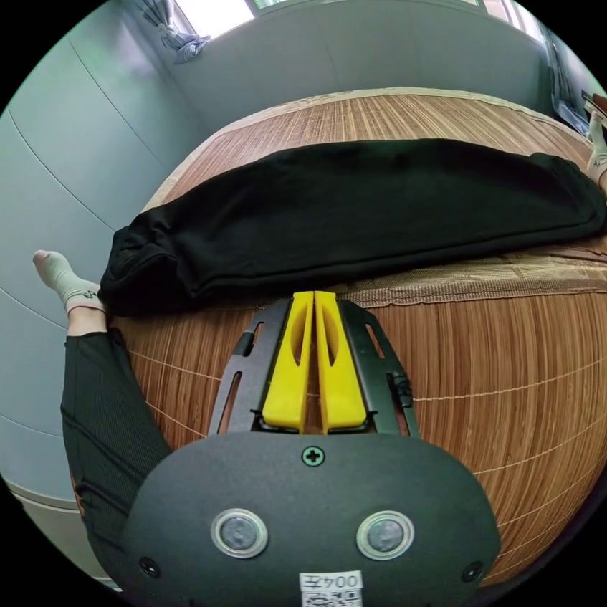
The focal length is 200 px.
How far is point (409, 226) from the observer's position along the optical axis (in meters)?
0.188

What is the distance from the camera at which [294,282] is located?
0.666 feet

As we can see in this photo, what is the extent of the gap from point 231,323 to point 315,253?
121 millimetres

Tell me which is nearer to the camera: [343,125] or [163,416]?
[163,416]

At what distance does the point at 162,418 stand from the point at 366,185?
0.421m

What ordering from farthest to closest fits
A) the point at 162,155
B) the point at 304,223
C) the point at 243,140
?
the point at 162,155, the point at 243,140, the point at 304,223

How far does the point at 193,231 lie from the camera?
30.1 centimetres

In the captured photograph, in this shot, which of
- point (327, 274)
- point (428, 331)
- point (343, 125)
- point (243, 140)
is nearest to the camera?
point (428, 331)

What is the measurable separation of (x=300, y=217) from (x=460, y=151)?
0.264 m

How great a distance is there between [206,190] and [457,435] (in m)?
0.459

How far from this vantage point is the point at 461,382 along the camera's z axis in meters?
0.118

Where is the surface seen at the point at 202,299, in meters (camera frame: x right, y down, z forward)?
(-0.127, -0.005, 0.235)

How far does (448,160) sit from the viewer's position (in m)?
0.193

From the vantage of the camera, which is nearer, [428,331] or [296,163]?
[428,331]

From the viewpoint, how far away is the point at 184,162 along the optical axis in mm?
579

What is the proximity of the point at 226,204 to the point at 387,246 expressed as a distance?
24.3cm

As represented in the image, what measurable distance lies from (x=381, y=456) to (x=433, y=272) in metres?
0.166

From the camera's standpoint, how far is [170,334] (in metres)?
0.253

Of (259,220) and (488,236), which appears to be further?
(259,220)

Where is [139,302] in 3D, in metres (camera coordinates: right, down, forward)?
(-0.271, -0.001, 0.269)

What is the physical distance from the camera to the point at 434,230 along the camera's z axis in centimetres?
17.6

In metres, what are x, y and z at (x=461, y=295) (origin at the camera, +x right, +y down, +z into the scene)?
(0.135, -0.006, 0.140)

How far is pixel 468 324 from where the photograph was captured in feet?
0.426
